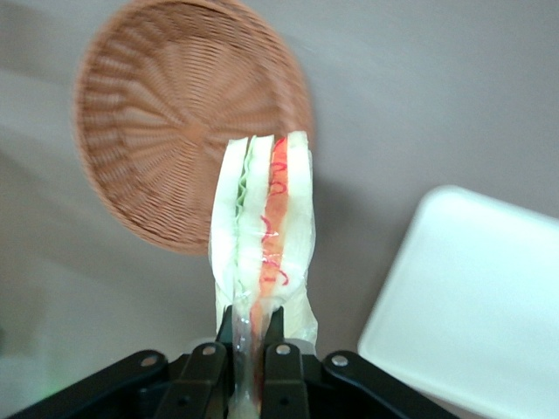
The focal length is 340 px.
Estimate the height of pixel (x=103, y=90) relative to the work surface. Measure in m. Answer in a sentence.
It's 0.032 m up.

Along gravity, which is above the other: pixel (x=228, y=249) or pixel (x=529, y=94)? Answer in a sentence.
It's pixel (x=228, y=249).

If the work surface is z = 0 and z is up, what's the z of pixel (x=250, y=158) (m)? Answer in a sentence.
It's 0.237 m up.

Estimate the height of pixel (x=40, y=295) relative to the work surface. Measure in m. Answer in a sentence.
It's 0.000 m up.

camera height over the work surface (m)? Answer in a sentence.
The camera is at 0.419 m.

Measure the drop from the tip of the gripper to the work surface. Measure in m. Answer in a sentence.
I'd estimate 0.278 m.

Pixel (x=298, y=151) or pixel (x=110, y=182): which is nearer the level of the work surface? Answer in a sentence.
It's pixel (x=110, y=182).

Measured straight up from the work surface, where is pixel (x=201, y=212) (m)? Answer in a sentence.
Its height is 0.015 m.

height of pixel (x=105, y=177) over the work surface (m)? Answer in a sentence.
It's 0.040 m up.

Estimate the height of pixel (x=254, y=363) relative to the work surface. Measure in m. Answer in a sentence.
It's 0.313 m up.

